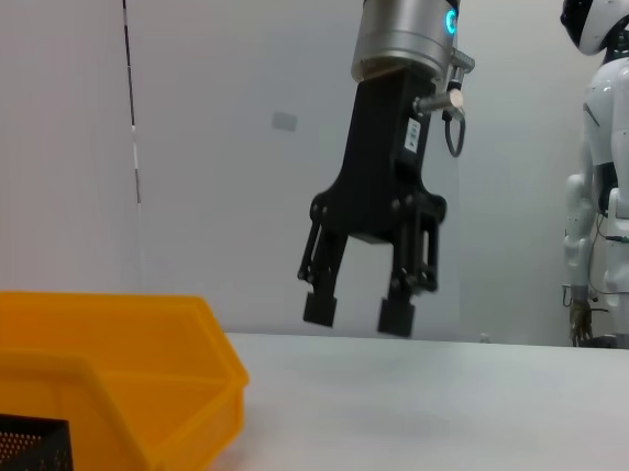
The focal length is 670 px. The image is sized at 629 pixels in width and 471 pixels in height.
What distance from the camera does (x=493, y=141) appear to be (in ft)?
7.687

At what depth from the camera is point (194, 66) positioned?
80.2cm

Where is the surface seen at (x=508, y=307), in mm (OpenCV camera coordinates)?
(690, 259, 2399)

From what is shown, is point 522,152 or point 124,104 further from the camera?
point 522,152

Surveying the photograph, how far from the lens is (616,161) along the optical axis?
170.0cm

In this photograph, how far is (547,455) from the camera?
1.586 feet

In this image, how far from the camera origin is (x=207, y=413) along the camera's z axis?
42.4 centimetres

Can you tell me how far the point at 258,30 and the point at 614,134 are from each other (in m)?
1.241

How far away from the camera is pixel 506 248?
7.794ft

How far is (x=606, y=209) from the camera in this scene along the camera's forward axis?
1789mm

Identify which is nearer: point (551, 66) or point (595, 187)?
point (595, 187)

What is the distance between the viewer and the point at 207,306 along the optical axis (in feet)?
1.600

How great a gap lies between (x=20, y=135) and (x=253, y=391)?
0.327 meters

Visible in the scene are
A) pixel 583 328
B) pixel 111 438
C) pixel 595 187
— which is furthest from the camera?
pixel 583 328

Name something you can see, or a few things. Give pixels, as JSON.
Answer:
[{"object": "trash can", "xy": [110, 372]}]

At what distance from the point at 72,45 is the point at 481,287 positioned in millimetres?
1945

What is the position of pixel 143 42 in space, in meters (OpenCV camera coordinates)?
(-0.206, -0.234, 0.812)

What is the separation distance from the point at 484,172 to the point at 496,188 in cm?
6.8
